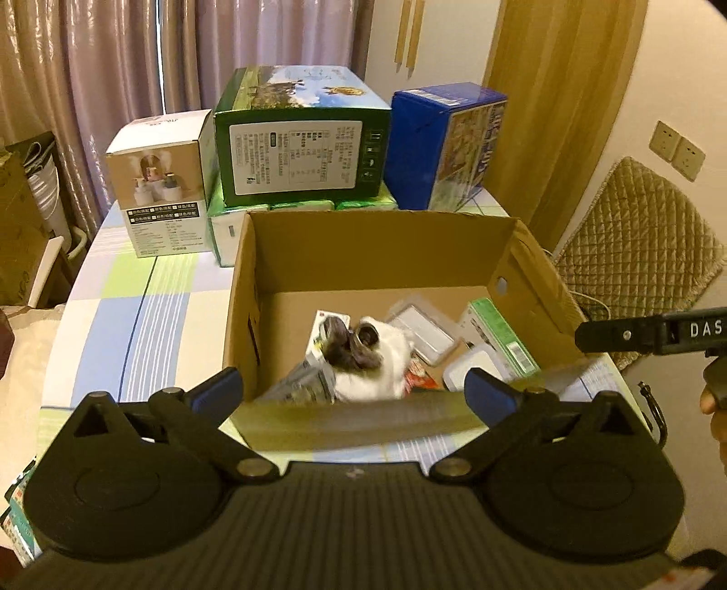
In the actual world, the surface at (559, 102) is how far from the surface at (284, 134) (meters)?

~0.686 m.

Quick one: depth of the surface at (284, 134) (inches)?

~13.7 in.

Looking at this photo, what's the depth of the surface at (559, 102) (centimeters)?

~61.4 cm.

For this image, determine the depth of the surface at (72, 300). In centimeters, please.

~37.7 cm.

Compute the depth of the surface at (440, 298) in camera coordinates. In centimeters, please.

~46.1 cm.

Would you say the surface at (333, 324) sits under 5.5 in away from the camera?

Nope.

